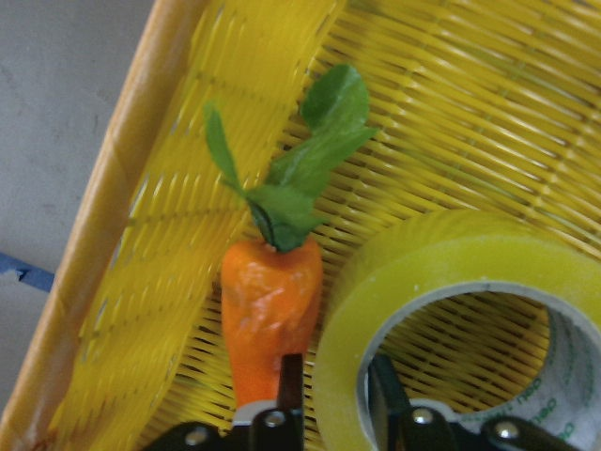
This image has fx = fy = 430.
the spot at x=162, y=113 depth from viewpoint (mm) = 108
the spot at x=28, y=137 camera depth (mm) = 178
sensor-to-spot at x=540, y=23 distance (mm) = 154
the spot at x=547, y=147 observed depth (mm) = 165
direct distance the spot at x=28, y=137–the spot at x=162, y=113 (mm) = 105
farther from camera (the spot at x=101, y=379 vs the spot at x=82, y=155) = spot at x=82, y=155
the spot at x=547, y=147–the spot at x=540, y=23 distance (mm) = 45
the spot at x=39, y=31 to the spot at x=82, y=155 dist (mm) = 49
